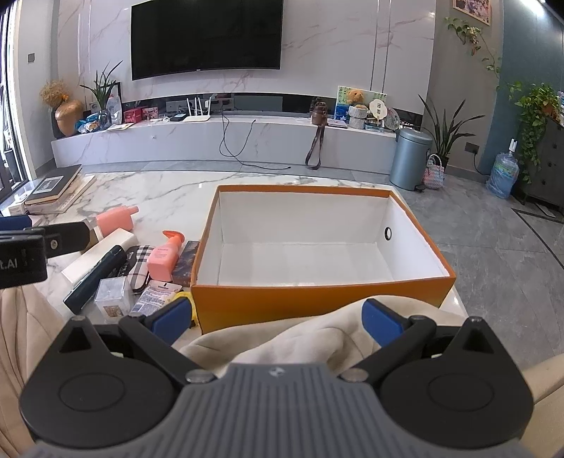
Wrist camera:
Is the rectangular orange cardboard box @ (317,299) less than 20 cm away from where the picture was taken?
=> no
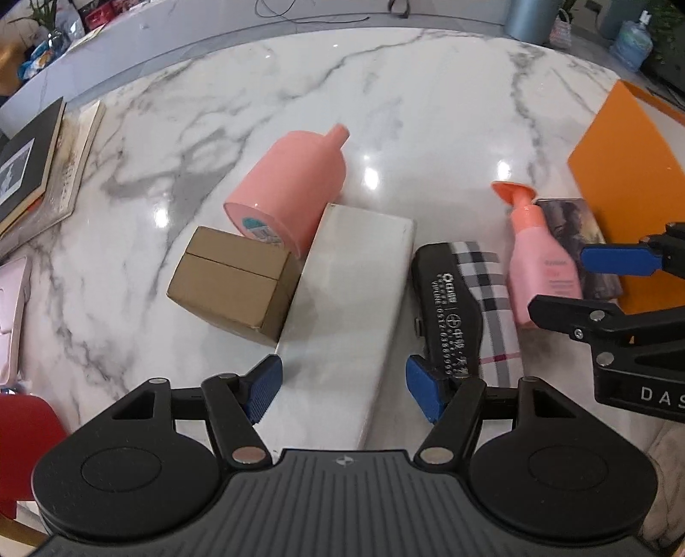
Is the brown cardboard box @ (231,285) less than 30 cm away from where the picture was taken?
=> yes
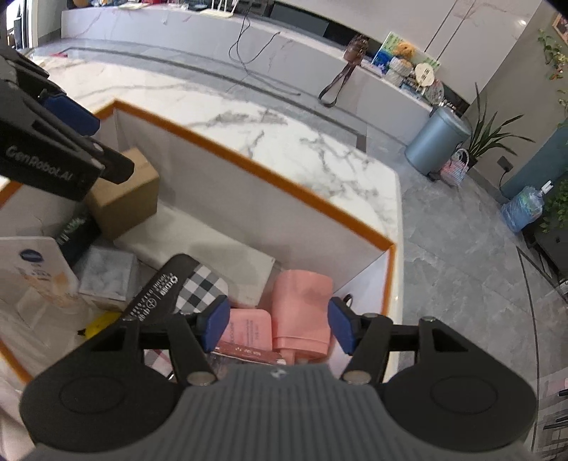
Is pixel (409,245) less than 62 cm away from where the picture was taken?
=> no
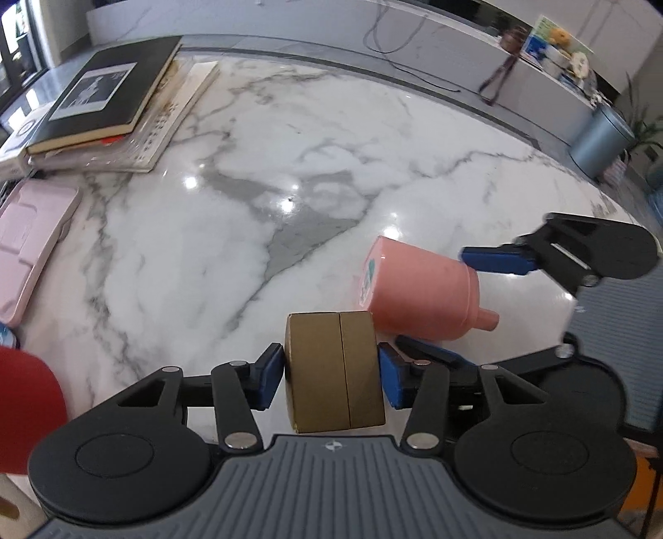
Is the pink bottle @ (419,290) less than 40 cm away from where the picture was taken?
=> yes
